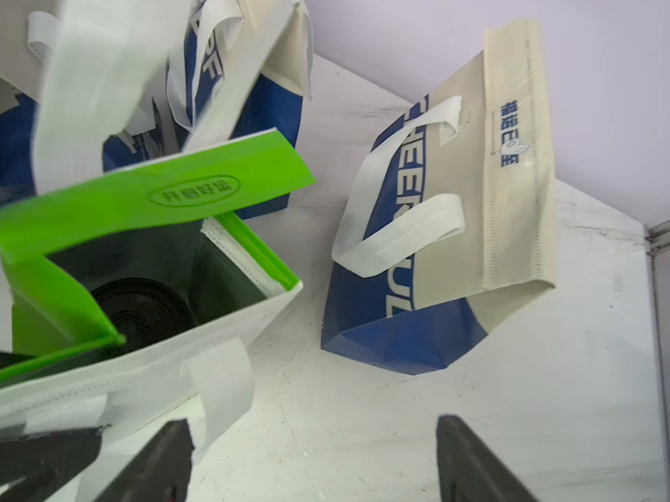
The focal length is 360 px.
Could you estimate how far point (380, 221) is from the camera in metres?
0.32

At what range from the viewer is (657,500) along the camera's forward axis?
466 mm

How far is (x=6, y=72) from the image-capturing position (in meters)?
0.17

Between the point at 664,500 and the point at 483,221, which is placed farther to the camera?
the point at 664,500

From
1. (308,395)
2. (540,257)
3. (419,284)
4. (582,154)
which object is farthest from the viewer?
(582,154)

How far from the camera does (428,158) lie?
292 mm

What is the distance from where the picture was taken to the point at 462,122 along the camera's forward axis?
0.893ft

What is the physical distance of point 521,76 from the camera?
24.0cm

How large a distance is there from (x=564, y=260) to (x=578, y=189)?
0.15 metres

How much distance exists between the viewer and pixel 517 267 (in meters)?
0.19

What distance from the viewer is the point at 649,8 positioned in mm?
421

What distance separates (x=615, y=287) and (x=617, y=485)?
25.2cm

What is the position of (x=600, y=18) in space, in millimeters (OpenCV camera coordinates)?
(319, -262, 444)

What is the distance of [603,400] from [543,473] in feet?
0.45

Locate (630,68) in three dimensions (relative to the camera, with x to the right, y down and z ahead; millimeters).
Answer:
(377, -219, 476)

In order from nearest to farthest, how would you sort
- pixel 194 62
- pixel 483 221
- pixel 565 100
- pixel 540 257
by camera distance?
pixel 540 257 < pixel 483 221 < pixel 194 62 < pixel 565 100

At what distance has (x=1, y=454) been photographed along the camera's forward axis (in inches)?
4.45

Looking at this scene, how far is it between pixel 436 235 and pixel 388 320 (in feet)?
0.24

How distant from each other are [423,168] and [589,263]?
1.403 ft

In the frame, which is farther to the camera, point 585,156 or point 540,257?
point 585,156

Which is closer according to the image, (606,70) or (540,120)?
(540,120)

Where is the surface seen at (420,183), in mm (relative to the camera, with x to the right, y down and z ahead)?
(68, -51, 290)

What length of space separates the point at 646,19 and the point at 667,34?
0.103 feet
